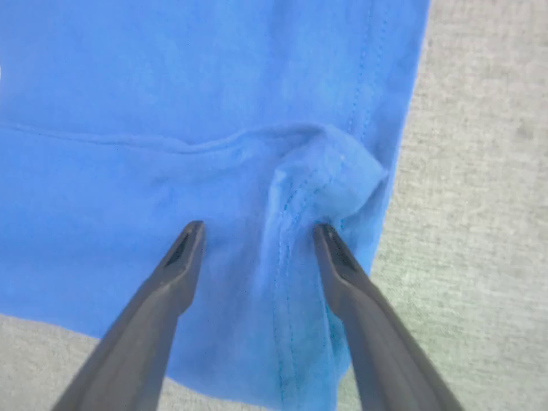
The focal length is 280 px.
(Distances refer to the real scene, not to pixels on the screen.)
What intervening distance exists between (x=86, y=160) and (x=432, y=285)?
5.63 inches

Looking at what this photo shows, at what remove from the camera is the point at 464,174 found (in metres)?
0.098

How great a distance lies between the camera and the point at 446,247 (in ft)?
0.327

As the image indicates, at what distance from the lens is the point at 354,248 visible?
10.1 centimetres

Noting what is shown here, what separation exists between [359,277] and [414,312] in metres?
0.037

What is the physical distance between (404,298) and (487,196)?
0.043 metres

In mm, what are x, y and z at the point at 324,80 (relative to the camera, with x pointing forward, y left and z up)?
(98, -17, 43)

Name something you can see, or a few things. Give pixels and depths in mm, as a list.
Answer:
- small bunched pucker (322, 166): 89 mm

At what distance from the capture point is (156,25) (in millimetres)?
108

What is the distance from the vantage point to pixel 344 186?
0.091 meters

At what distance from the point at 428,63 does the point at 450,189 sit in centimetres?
4.3

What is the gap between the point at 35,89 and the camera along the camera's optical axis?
0.115 meters

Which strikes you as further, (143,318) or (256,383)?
(256,383)

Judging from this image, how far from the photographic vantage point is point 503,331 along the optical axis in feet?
0.328

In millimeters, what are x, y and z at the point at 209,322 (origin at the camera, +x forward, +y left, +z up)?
(112, 26, -47)

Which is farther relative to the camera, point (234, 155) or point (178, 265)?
point (234, 155)

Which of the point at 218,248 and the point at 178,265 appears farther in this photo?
the point at 218,248

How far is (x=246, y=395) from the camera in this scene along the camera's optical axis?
109 millimetres
